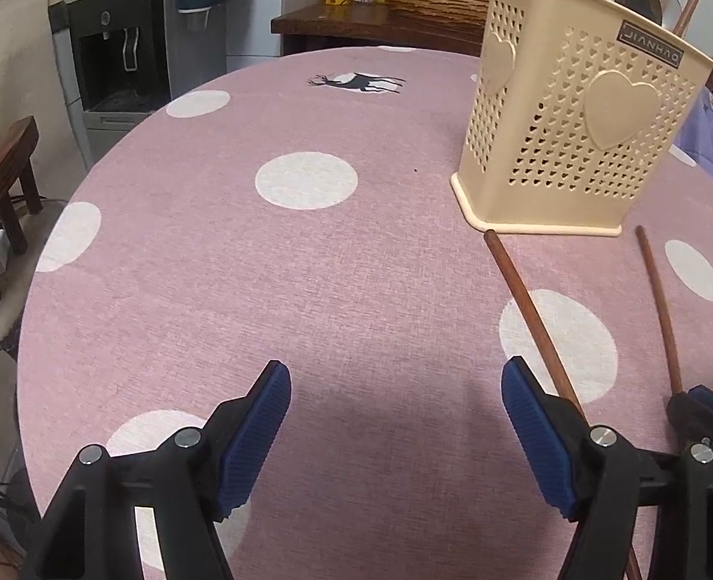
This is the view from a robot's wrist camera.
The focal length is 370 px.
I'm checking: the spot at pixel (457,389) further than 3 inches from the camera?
Yep
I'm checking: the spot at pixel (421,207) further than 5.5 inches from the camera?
Yep
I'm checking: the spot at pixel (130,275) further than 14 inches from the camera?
Nope
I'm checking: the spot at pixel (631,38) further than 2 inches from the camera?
Yep
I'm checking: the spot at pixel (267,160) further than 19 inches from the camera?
Nope
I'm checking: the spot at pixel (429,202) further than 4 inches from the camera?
Yep
